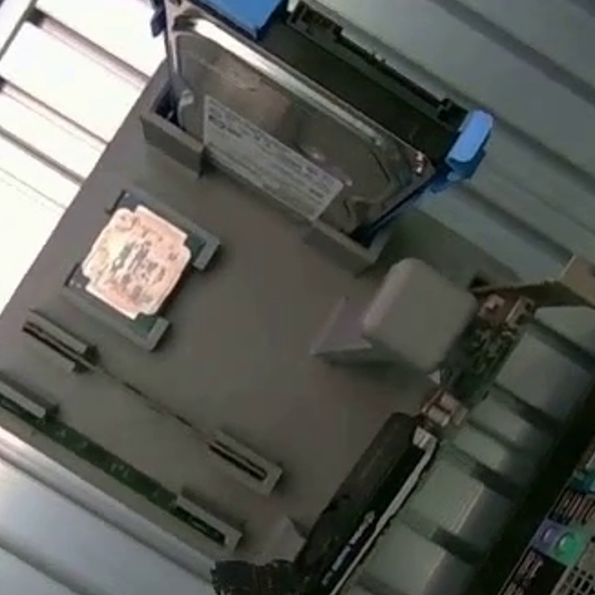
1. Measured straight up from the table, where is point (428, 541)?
Its height is 0 mm.
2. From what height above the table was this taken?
It's 373 mm up.
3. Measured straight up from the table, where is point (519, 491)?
Its height is 0 mm.
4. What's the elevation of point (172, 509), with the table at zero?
It's 33 mm up.
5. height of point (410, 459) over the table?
It's 84 mm up.
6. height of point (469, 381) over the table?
Its height is 79 mm.
